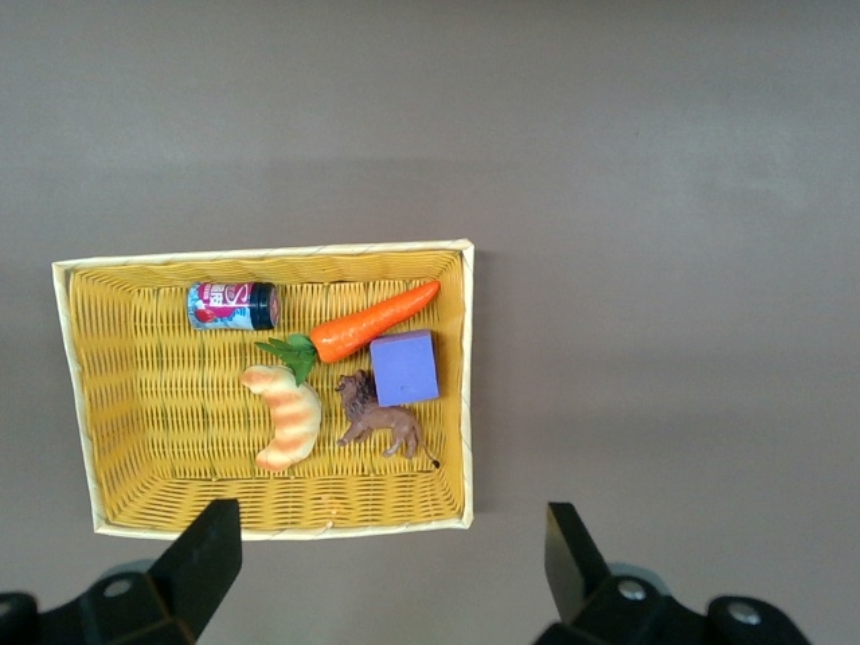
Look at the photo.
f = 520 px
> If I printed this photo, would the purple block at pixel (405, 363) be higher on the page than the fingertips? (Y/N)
Y
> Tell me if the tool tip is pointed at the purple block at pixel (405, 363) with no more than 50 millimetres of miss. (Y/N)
Y
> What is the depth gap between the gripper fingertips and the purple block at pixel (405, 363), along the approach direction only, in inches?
13.3
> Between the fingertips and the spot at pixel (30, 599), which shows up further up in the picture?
the fingertips
